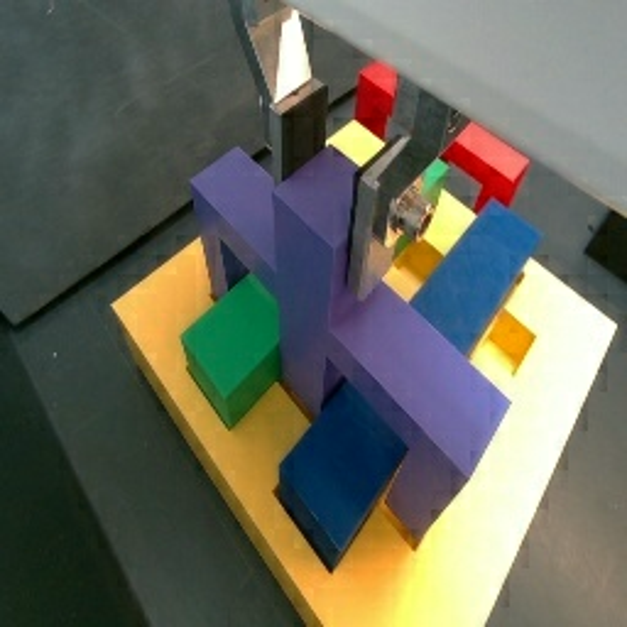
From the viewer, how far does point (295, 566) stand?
174mm

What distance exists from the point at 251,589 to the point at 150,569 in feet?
0.19

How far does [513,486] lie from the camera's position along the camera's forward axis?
19.6cm

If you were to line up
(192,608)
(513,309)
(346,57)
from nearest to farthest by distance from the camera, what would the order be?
1. (192,608)
2. (513,309)
3. (346,57)

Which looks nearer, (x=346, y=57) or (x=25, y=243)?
(x=25, y=243)

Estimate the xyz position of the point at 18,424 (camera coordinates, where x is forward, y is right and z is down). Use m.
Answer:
(0.218, -0.166, 0.047)

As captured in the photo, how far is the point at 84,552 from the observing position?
0.20 meters

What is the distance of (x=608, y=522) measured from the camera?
243mm

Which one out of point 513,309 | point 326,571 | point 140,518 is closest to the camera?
point 326,571

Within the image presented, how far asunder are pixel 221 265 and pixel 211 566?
13.0cm

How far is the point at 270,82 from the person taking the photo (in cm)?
12.6

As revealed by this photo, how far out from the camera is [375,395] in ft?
0.48

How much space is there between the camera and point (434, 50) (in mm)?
68

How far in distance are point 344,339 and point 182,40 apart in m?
0.29

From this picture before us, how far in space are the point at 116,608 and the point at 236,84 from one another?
0.33 metres

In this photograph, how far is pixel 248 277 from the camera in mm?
212

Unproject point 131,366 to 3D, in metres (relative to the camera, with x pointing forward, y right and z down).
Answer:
(0.277, -0.127, 0.027)

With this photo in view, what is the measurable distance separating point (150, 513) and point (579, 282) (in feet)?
1.22

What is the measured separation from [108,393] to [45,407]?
0.134 ft

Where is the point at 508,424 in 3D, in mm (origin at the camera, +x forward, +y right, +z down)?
(212, 112, 45)

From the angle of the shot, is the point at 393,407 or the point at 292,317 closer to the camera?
the point at 393,407

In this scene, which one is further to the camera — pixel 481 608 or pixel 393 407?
pixel 481 608

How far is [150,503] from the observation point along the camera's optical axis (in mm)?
234
